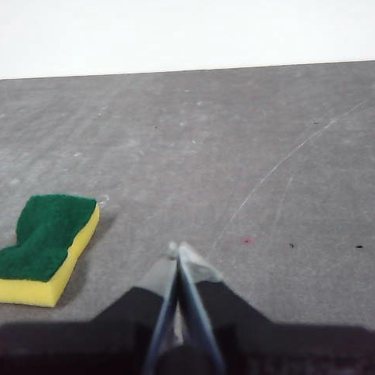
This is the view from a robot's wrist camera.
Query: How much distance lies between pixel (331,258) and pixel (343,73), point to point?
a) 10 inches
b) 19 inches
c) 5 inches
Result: b
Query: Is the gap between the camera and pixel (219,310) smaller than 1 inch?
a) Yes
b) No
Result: b
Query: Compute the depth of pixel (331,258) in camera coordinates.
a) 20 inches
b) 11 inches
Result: b
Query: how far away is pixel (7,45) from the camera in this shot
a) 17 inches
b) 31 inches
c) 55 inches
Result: b
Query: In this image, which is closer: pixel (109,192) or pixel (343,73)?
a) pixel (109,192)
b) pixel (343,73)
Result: a
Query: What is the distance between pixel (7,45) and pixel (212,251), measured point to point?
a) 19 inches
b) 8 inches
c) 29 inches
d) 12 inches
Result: c
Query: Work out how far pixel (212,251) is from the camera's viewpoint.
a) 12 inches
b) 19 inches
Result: a
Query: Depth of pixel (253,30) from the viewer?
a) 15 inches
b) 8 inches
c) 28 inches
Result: c
